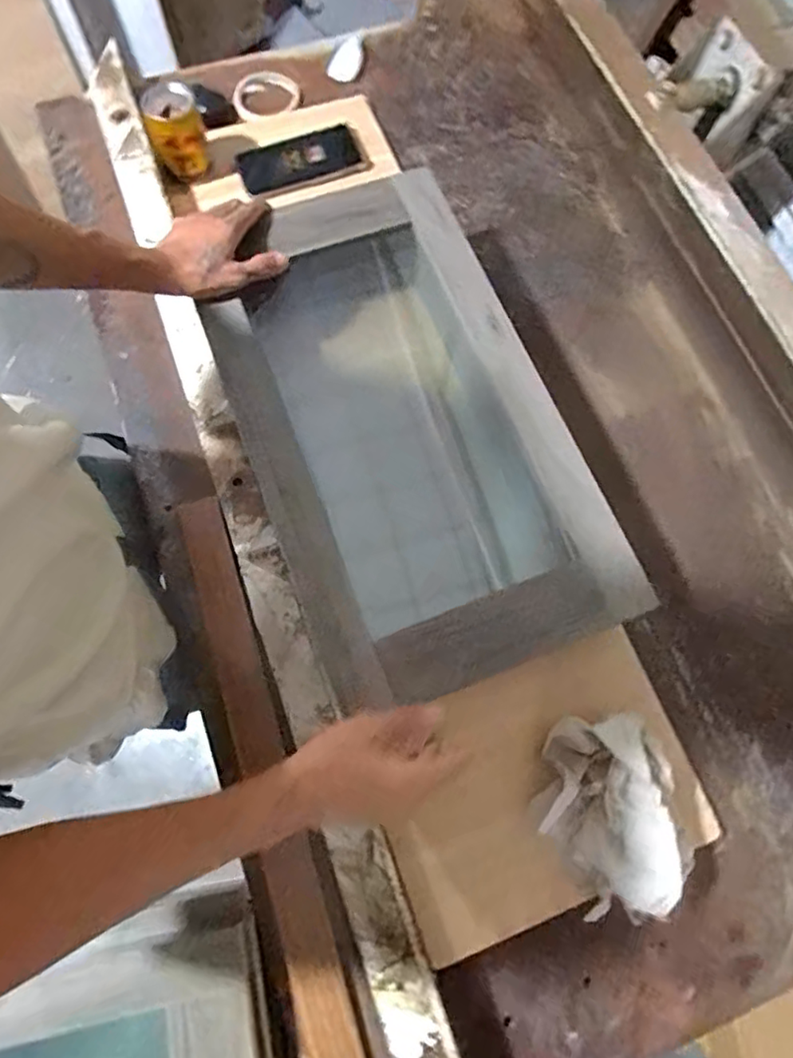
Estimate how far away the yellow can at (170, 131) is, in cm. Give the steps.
Opposite edges: (159, 80), (192, 181)
Real size ≈ 13.2 cm
Apparent size = sqrt((192 - 159)^2 + (181 - 80)^2) = 106 px
Focal length ≈ 590 px
Distance from the camera = focal length * real size / apparent size = 590 * 13.2 / 106 = 73.5 cm
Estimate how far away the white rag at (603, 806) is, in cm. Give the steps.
Opposite edges: (583, 720), (636, 924)
Real size ≈ 19.3 cm
Apparent size = sqrt((636 - 583)^2 + (924 - 720)^2) = 211 px
Distance from the camera = focal length * real size / apparent size = 590 * 19.3 / 211 = 54.0 cm
